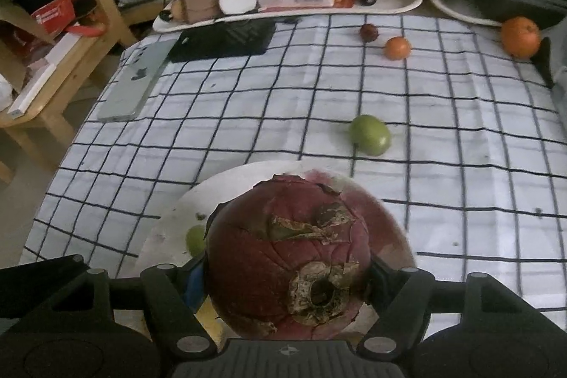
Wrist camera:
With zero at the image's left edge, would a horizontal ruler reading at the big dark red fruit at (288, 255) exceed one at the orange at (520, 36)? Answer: no
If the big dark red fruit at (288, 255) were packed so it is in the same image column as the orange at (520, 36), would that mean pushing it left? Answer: no
